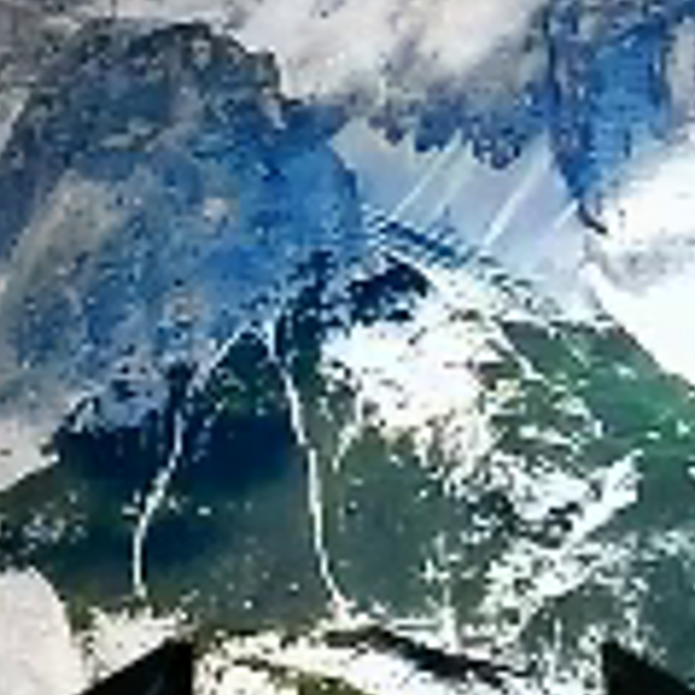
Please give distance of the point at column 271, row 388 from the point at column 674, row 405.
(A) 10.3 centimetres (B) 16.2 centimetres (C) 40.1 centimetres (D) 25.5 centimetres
B
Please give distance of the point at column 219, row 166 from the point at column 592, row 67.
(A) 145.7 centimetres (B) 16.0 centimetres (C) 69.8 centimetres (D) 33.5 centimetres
B
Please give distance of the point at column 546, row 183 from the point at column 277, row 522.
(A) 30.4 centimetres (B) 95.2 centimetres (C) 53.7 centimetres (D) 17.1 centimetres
D
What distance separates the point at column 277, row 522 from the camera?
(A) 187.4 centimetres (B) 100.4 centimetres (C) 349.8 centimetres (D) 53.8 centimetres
D
